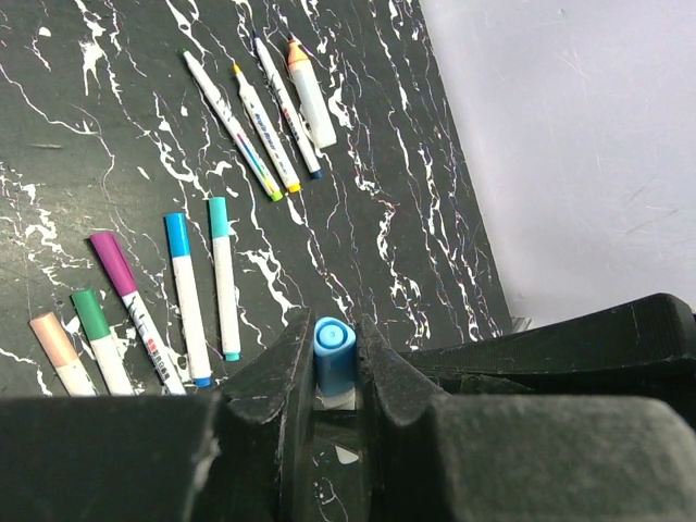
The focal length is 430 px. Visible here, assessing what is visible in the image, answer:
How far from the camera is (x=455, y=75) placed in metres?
0.60

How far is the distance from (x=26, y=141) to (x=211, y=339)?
6.62 inches

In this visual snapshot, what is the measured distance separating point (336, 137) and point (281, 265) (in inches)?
5.90

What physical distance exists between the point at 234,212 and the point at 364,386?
10.86 inches

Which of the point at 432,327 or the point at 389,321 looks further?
the point at 432,327

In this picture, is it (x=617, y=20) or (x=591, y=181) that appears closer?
(x=617, y=20)

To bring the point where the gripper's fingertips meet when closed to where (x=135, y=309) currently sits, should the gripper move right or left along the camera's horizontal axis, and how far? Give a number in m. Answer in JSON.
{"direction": "left", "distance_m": 0.128}

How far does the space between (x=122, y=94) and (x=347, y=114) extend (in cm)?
22.6

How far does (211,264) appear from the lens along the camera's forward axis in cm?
31.9

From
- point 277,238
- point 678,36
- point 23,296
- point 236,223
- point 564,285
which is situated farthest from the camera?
point 564,285

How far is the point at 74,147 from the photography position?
0.26 m

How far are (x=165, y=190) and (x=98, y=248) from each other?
0.06 meters

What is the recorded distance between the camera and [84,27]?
0.27 m

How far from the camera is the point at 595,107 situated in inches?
21.10

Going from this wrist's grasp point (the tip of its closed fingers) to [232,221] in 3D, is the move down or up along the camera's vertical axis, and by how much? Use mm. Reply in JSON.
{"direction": "up", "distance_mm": 52}

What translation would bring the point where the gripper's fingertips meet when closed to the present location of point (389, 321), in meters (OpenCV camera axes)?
(0.056, 0.044, 0.320)

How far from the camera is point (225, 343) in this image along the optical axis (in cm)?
31.6

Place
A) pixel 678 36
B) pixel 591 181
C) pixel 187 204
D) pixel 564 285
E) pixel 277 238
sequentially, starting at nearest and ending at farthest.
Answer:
pixel 187 204, pixel 277 238, pixel 678 36, pixel 591 181, pixel 564 285

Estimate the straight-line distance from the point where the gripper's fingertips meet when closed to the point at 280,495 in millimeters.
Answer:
86

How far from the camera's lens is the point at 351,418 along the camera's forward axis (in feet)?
0.48

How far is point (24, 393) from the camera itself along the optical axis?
0.23 metres

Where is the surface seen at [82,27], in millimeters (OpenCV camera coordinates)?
(-162, -148, 265)

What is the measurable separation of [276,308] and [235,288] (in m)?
0.04

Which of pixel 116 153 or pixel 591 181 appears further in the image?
pixel 591 181

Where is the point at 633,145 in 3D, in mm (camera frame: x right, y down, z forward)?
(369, -149, 530)

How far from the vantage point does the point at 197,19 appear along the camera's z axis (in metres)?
0.32

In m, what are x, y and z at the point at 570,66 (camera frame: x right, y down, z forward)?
(0.291, -0.249, 0.533)
